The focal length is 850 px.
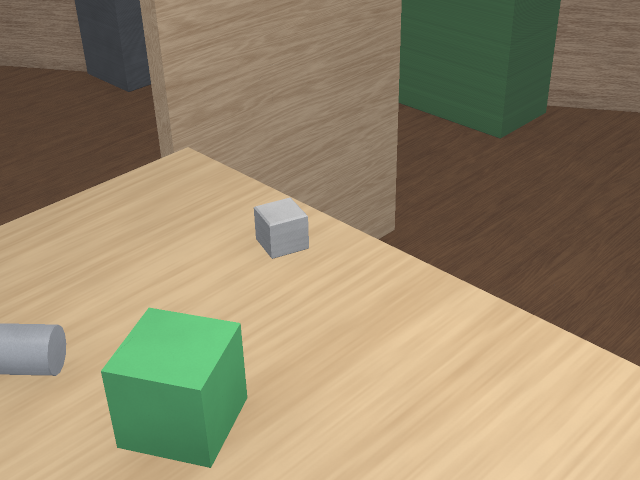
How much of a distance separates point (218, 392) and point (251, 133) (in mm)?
1193

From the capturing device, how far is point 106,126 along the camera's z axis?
2.549 meters

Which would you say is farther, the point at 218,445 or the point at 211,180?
the point at 211,180

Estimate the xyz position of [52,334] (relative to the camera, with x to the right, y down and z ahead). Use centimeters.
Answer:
(-14.0, 4.9, 44.2)

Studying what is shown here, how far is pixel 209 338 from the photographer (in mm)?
399

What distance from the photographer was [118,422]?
39.7cm

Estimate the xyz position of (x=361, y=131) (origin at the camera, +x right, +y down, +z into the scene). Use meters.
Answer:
(0.087, -0.228, 1.784)

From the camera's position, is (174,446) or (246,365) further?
(246,365)

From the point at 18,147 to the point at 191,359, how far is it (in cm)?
223.2

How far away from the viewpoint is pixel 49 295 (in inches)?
20.20

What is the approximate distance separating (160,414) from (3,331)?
0.113 metres

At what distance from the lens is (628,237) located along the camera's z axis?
1.971 m

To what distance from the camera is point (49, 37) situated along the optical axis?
9.492 ft

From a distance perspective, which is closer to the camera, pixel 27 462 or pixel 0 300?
pixel 27 462

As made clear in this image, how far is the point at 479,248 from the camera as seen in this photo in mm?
1946

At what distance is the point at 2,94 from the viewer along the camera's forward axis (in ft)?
9.106

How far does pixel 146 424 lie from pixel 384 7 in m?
1.424

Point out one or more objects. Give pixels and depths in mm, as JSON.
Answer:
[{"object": "block", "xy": [176, 386], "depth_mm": 372}]
